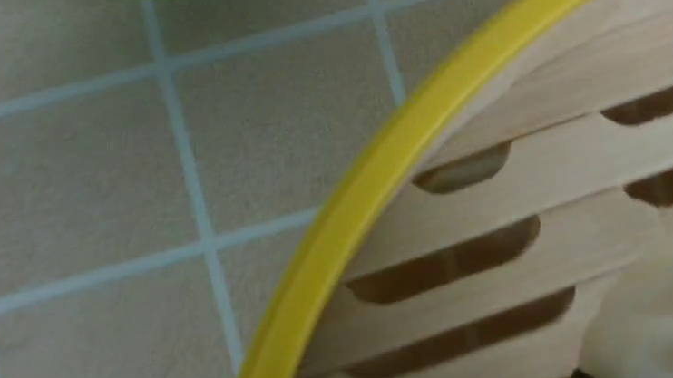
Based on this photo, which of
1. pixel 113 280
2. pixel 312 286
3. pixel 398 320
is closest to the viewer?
pixel 312 286

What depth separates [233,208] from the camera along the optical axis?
0.179 m

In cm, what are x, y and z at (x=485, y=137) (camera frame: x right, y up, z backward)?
(2.7, 0.9, -15.0)

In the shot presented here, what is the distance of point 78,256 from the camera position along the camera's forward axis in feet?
0.578

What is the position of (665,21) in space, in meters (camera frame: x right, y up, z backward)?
(0.061, 0.031, -0.156)

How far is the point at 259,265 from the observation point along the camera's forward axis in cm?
17.6

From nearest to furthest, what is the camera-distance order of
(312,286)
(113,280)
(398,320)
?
1. (312,286)
2. (398,320)
3. (113,280)

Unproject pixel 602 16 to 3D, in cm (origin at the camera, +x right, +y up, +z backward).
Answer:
(4.7, 3.0, -14.7)

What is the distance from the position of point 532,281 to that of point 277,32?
0.084m

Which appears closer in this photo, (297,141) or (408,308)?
(408,308)

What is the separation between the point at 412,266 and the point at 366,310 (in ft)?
0.040

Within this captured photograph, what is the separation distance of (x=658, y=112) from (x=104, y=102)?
11.6 cm

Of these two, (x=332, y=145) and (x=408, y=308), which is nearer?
(x=408, y=308)

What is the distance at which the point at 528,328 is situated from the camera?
0.476 ft

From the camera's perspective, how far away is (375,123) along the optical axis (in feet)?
0.607

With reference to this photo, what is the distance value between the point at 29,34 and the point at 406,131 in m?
0.117

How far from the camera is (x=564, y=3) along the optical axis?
0.113m

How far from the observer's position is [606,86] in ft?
0.502

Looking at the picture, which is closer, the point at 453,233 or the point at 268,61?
the point at 453,233

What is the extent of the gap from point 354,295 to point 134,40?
0.084 metres

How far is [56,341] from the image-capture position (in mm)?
171

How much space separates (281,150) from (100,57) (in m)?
0.046

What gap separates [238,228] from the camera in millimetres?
178
